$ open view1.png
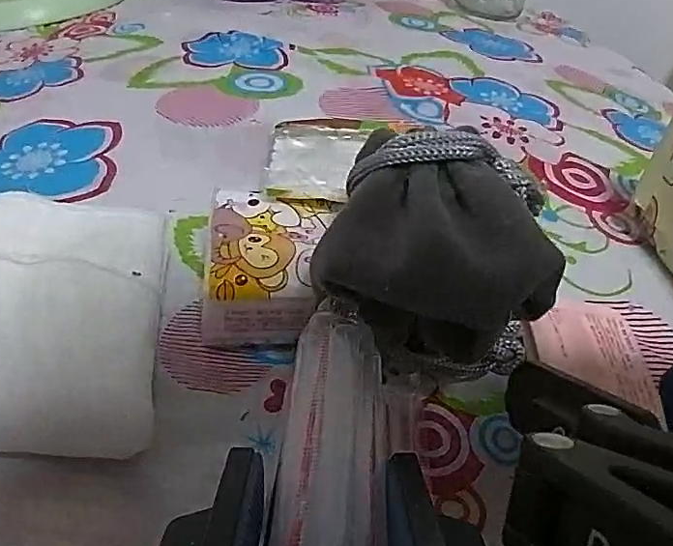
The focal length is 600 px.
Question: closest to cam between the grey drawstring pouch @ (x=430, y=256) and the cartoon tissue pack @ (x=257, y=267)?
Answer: The grey drawstring pouch.

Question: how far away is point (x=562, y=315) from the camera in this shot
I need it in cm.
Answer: 18.7 centimeters.

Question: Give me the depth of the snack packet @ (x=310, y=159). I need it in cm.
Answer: 18.0 centimeters.

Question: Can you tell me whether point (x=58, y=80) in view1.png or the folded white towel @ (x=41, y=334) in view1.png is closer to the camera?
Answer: The folded white towel @ (x=41, y=334) in view1.png.

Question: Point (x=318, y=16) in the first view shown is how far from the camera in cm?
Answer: 46.4 centimeters.

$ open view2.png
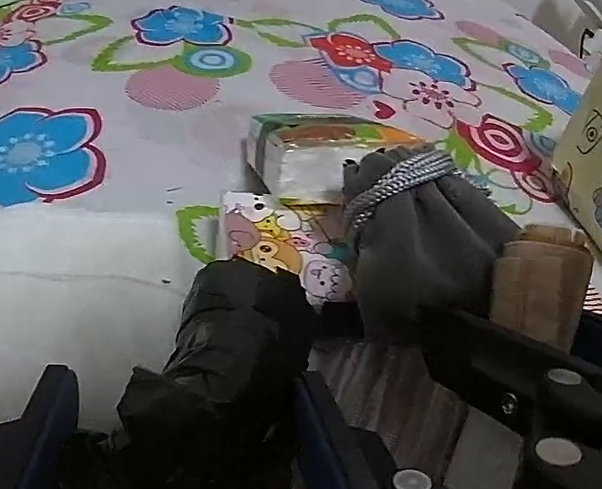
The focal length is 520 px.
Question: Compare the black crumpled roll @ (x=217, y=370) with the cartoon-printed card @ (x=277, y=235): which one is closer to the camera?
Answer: The black crumpled roll.

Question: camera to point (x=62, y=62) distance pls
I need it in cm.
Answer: 29.5 centimeters.

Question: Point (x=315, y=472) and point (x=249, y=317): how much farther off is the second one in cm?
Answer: 2.5 centimeters.

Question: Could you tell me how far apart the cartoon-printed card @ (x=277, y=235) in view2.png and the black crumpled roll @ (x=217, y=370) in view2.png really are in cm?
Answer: 7.4 centimeters.

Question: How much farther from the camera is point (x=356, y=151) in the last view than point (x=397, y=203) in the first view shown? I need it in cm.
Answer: 4.4 centimeters.

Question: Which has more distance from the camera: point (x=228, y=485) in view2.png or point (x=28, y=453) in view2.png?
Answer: Point (x=228, y=485) in view2.png.

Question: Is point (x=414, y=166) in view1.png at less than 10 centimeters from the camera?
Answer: No.

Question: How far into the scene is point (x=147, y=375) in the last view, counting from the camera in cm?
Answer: 9.7 centimeters.

